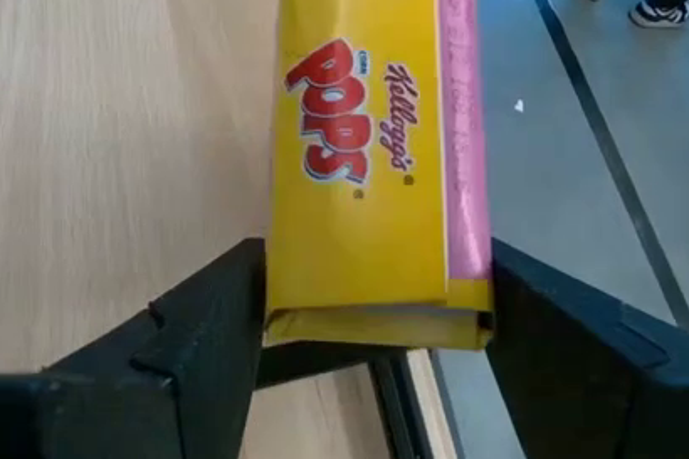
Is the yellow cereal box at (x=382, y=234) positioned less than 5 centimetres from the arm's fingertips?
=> Yes.
